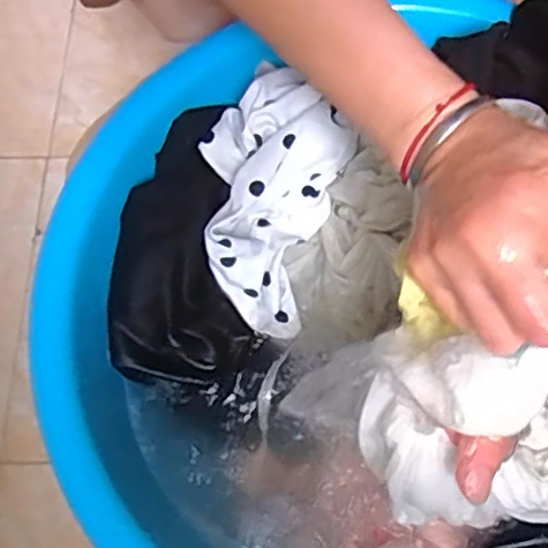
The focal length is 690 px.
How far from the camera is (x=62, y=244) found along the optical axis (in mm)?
494

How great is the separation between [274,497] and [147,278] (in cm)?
18.1

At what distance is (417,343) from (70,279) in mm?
253

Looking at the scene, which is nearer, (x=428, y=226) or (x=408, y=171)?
(x=428, y=226)

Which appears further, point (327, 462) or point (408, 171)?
point (327, 462)

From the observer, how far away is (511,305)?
28.0 centimetres

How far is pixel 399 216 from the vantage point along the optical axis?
0.48 metres

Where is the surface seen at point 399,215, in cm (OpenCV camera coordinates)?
(8.9, -4.1, 48.1)

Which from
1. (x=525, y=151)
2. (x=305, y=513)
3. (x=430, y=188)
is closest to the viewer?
(x=525, y=151)

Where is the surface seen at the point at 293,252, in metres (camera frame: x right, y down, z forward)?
(0.016, -0.017, 0.528)

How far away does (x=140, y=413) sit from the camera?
0.52m

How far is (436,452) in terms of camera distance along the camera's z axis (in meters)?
0.35

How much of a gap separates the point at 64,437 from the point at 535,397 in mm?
284

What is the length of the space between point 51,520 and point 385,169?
1.272ft

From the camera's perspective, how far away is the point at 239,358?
20.68 inches

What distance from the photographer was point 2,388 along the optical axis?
634 millimetres

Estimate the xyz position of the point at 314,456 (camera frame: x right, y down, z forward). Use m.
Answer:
(0.031, 0.132, 0.504)

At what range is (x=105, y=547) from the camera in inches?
16.10

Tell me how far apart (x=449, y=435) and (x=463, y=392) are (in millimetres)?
49

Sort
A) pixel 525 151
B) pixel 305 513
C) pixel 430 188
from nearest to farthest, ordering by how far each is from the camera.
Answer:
pixel 525 151
pixel 430 188
pixel 305 513

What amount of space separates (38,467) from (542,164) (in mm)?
488

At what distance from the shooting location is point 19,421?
0.62 meters
